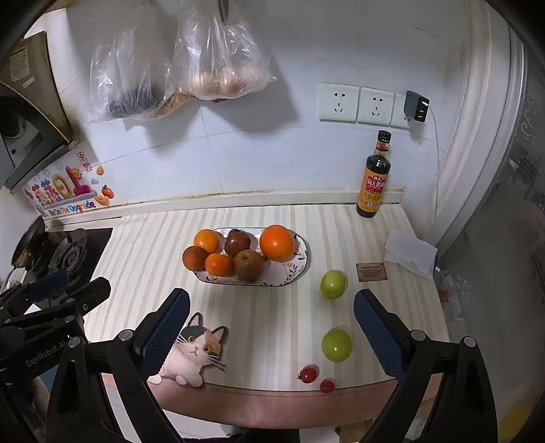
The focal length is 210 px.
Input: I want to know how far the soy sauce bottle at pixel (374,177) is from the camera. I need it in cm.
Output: It's about 45.3 cm away.
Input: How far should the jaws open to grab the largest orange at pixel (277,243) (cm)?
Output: 8.2 cm wide.
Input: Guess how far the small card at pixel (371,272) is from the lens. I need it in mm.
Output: The depth is 447 mm.
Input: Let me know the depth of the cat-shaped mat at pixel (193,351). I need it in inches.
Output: Roughly 14.1 in from the viewpoint.
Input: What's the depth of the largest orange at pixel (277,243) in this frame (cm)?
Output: It's roughly 43.3 cm from the lens.
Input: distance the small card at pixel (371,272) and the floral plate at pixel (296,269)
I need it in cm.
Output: I'd say 17.7 cm.
